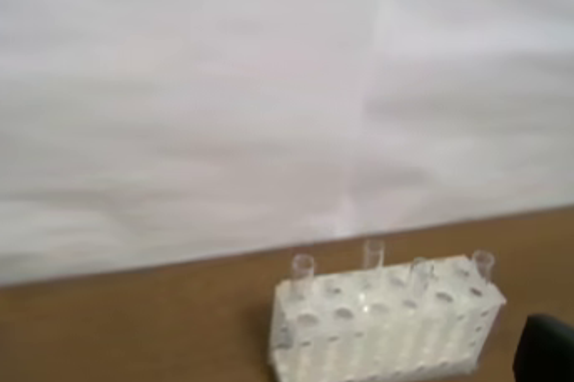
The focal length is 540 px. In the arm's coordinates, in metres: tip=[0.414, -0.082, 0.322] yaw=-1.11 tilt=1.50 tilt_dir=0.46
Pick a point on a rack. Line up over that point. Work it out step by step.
Rack: pixel (384, 331)
Going straight down, the gripper lands: below the picture
Error right in the picture ~ 0.107 m
Error up in the picture ~ 0.224 m
Picture right, in the arm's axes = (cos(yaw), sin(yaw)) = (cos(-1.11), sin(-1.11)) = (0.445, -0.896)
Picture up, in the arm's axes = (-sin(yaw), cos(yaw)) = (0.896, 0.445)
Move = error right * picture right + error up * picture up = 0.107 * (0.445, -0.896) + 0.224 * (0.896, 0.445) = (0.248, 0.004) m
Target = tip + move = (0.414, -0.082) + (0.248, 0.004) = (0.662, -0.078) m
Length of the move = sqrt(0.248**2 + 0.004**2) = 0.248 m
Lined up before the move (within 0.02 m)? 0.248 >= 0.02, so no
